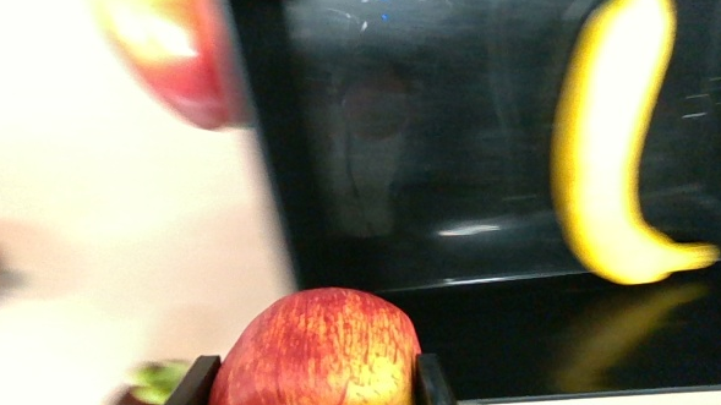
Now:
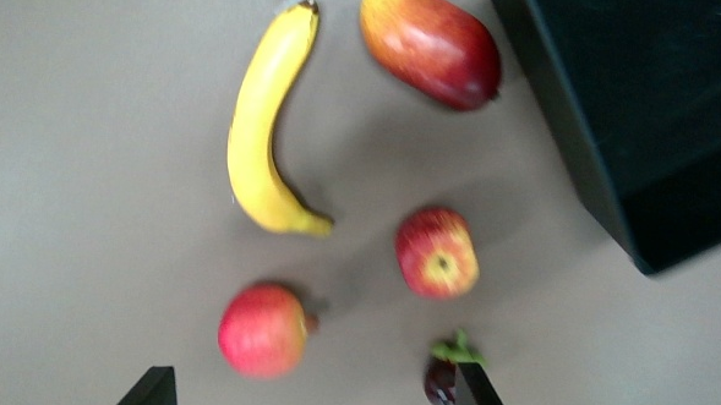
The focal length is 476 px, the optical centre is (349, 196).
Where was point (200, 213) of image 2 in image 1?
out of view
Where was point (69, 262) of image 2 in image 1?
out of view
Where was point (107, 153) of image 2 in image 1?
out of view
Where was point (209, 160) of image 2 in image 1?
out of view
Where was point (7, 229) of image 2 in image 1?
out of view
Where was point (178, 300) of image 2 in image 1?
out of view
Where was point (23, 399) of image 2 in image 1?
out of view
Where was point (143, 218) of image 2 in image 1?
out of view
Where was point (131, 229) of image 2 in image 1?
out of view
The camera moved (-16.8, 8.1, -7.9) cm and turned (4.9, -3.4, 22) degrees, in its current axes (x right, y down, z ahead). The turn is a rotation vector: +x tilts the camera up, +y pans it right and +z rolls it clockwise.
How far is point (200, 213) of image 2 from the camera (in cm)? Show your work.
Same point in image 1: out of view, so can't triangulate
Estimated depth ~ 41.7 cm
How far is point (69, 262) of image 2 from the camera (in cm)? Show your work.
Same point in image 1: out of view, so can't triangulate
Estimated depth ~ 42.9 cm
